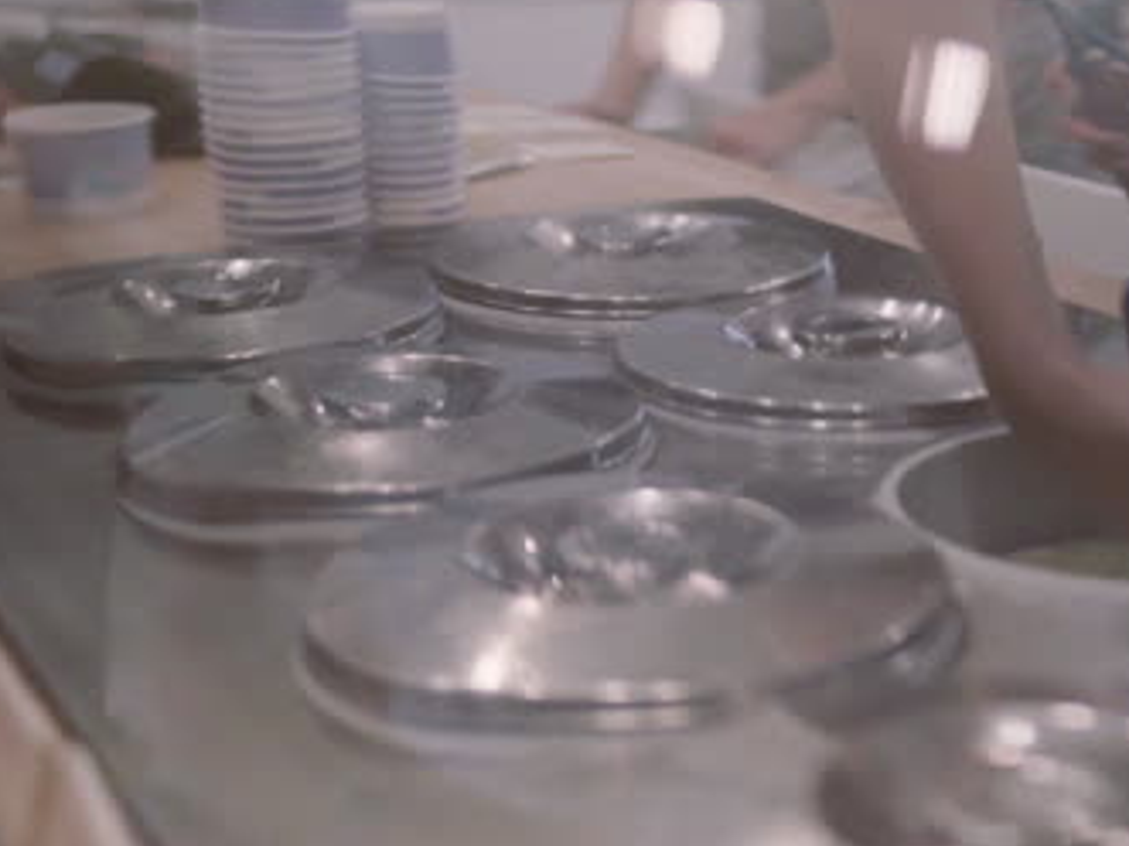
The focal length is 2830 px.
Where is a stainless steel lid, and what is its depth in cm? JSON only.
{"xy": [605, 612], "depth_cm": 106.2}
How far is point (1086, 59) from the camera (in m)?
1.128
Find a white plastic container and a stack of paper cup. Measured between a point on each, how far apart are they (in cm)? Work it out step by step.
White plastic container: pixel (83, 158), depth ≈ 185.6 cm
Stack of paper cup: pixel (411, 117), depth ≈ 182.8 cm
Gap in the image plane ≈ 21.9 cm
Depth gap = 185.6 - 182.8 = 2.8 cm
Distance = sqrt(gap in the image plane^2 + depth gap^2) = sqrt(21.9^2 + 2.8^2) = 22.1 cm
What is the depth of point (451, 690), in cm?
103.0
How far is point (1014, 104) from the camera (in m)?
1.136
